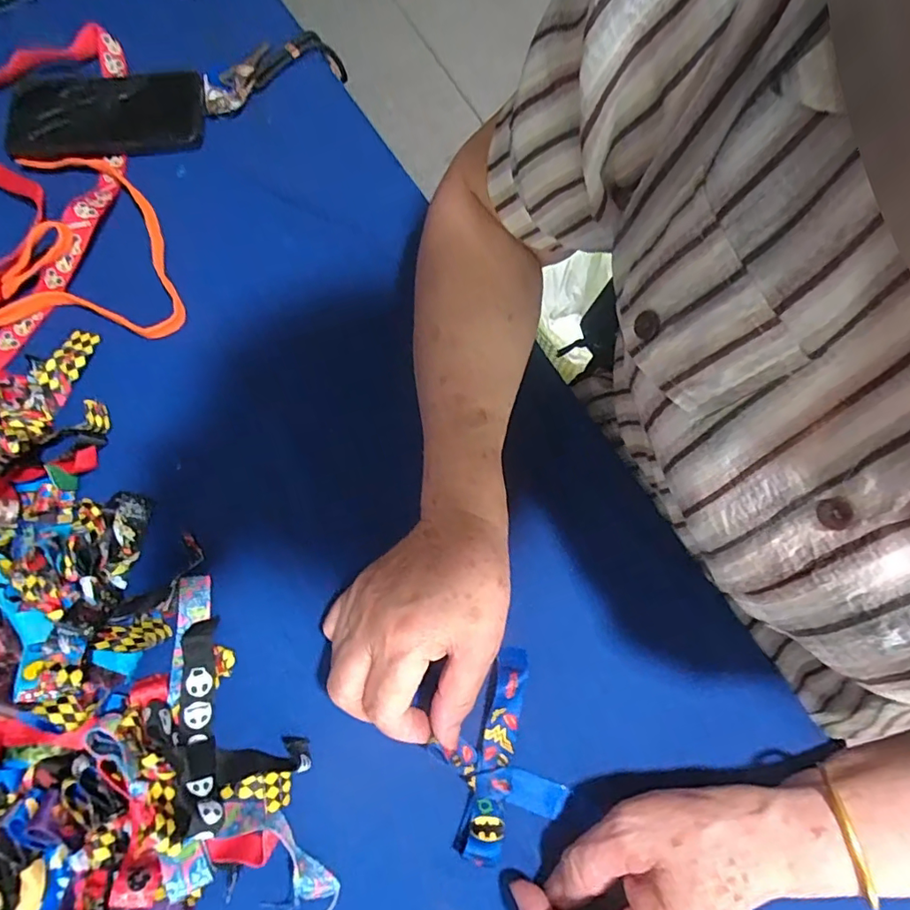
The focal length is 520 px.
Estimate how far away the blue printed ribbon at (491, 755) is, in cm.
31.6
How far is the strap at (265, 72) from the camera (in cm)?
47.7
